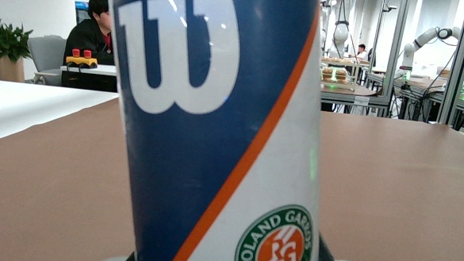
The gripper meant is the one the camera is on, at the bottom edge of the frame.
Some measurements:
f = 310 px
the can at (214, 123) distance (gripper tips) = 10 cm
